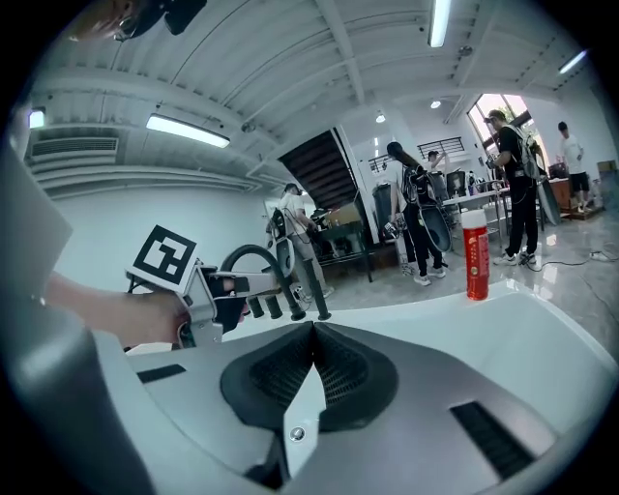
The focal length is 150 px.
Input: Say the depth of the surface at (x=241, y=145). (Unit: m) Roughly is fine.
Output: 2.71m.
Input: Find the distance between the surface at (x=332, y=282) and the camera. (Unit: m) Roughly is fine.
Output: 2.69m.
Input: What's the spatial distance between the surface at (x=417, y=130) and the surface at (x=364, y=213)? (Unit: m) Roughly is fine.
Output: 2.98m.
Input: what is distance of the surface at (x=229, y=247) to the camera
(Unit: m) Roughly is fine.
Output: 3.49m.
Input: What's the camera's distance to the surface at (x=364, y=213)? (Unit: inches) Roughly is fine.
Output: 112in.
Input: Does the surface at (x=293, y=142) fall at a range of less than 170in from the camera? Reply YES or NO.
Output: YES.
